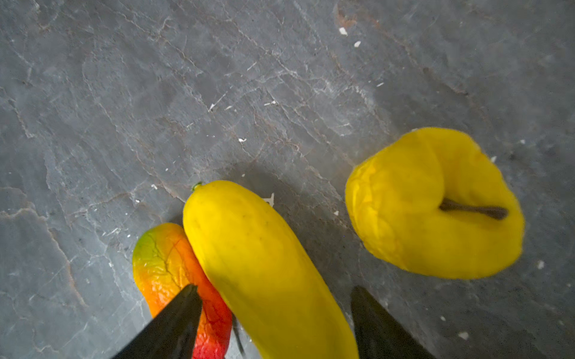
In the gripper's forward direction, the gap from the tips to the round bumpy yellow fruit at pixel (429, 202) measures 0.7 cm.
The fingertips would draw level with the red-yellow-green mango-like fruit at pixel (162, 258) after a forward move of 1.9 cm.
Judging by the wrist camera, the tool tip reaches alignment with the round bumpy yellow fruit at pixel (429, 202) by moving up.
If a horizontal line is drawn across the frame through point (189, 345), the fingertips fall above it.
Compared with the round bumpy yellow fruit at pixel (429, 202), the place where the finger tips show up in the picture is lower.
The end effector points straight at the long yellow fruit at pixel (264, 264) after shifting 0.6 cm to the left and 1.1 cm up.
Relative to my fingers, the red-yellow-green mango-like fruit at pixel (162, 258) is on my left.
